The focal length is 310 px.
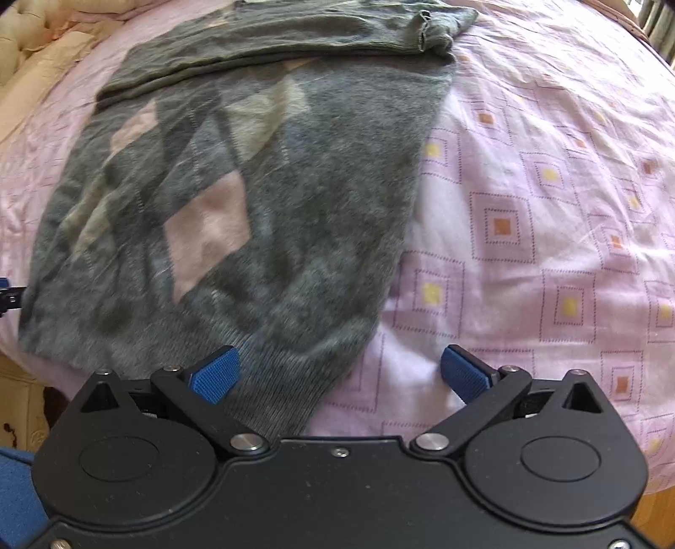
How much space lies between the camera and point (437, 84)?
0.630 ft

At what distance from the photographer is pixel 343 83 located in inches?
8.07

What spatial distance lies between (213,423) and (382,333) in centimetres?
10.1

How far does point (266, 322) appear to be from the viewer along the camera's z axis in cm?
15.1

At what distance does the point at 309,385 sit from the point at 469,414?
0.300 ft

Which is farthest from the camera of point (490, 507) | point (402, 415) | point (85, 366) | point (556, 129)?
point (556, 129)

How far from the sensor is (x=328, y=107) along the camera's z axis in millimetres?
194

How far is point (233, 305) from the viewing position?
0.158 m

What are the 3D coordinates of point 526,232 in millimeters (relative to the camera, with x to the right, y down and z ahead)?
(106, -26, 159)

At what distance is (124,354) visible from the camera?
161mm

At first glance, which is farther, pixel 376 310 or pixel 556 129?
pixel 556 129

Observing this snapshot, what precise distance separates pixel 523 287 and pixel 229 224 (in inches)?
6.71

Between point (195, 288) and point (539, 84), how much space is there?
12.51 inches

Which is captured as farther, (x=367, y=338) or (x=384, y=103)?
(x=384, y=103)

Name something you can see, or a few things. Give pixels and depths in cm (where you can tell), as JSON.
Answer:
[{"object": "sweater", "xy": [253, 203], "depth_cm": 17.4}, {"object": "wooden floor", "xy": [658, 515]}]

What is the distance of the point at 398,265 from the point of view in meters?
0.159

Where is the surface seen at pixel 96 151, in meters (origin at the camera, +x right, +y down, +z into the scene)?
(-0.244, -0.125, 0.222)

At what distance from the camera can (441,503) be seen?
0.041m
